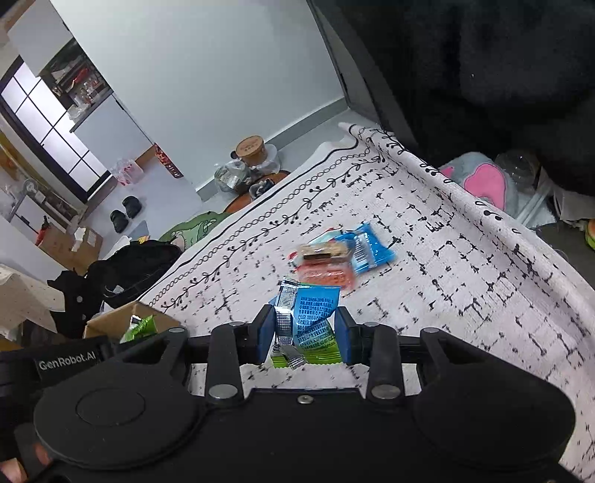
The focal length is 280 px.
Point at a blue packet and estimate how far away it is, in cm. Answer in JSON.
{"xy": [370, 253], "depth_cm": 28.2}
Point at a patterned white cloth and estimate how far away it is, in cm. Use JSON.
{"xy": [469, 272], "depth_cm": 23.8}
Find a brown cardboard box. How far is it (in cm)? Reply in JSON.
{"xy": [112, 324], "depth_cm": 32.1}
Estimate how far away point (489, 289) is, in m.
0.22
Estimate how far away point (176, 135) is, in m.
1.12
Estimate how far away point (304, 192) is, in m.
0.39
